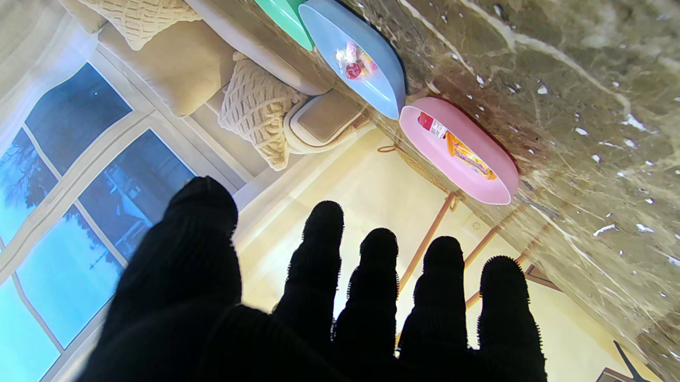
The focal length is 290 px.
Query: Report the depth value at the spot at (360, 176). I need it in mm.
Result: 625 millimeters.
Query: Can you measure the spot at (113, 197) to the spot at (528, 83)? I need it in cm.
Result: roughly 69.6 centimeters
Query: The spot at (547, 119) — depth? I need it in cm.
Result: It's about 16.9 centimeters away.
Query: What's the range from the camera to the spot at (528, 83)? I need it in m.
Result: About 0.156 meters from the camera.
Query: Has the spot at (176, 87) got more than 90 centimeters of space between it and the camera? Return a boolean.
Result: False
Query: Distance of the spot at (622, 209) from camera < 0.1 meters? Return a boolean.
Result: False
